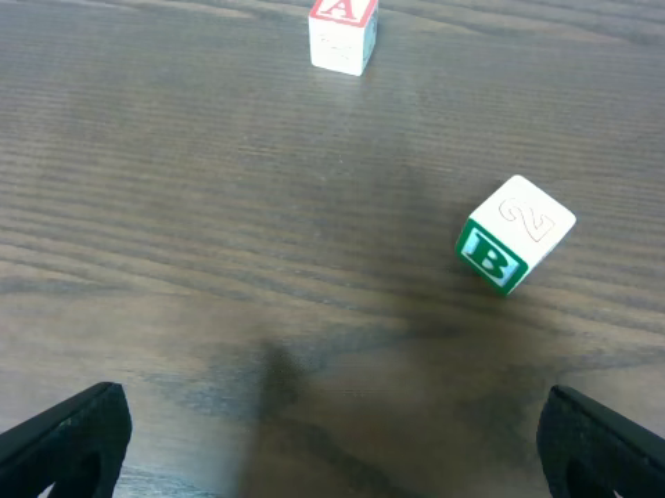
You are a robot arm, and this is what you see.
To center the block at [516, 227] on the tool axis, the gripper moves 72 millimetres right and 4 millimetres up.
To be level with the block at [516, 227], the gripper must still advance 87 millimetres.
